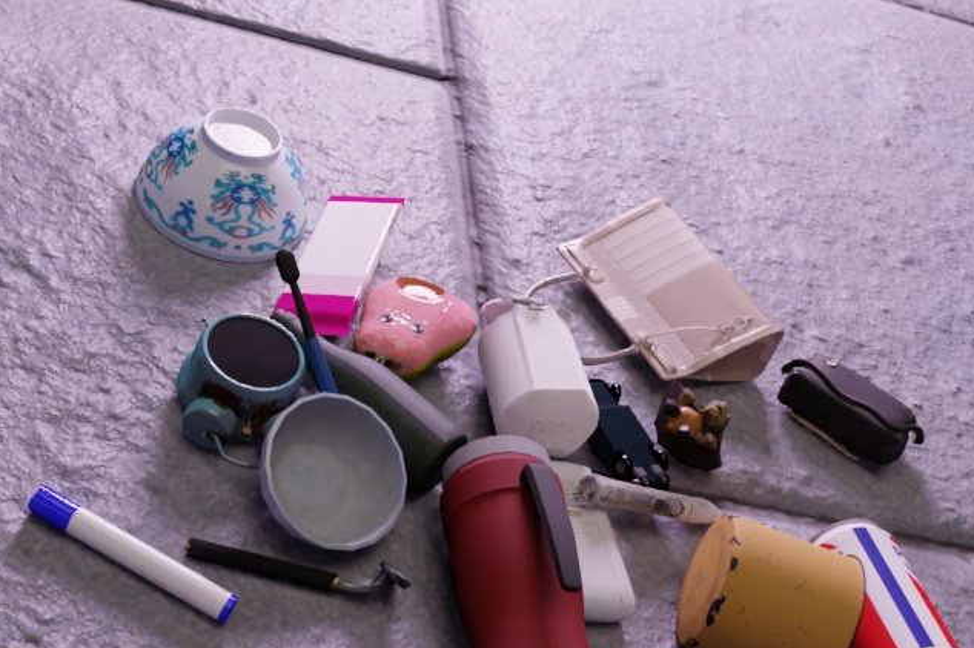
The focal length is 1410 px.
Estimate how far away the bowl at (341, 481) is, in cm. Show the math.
Opposite edges: (332, 393), (332, 551)
Actual span across the line of sight ≈ 10.5 cm
Apparent span = 551 − 393 = 158 px
Distance = focal length × actual span ÷ apparent span = 1410 × 10.5 ÷ 158 = 93.7 cm
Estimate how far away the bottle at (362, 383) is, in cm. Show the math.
Opposite edges: (288, 312), (429, 491)
Actual span across the line of sight ≈ 16.4 cm
Apparent span = √((429 − 288)² + (491 − 312)²) = 228 px
Distance = focal length × actual span ÷ apparent span = 1410 × 16.4 ÷ 228 = 101.4 cm
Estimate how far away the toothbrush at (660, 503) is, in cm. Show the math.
Opposite edges: (576, 486), (727, 517)
Actual span across the line of sight ≈ 11.4 cm
Apparent span = √((727 − 576)² + (517 − 486)²) = 154 px
Distance = focal length × actual span ÷ apparent span = 1410 × 11.4 ÷ 154 = 104.4 cm
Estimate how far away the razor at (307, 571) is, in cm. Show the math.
Opposite edges: (186, 556), (411, 584)
Actual span across the line of sight ≈ 14.5 cm
Apparent span = √((411 − 186)² + (584 − 556)²) = 227 px
Distance = focal length × actual span ÷ apparent span = 1410 × 14.5 ÷ 227 = 90.1 cm
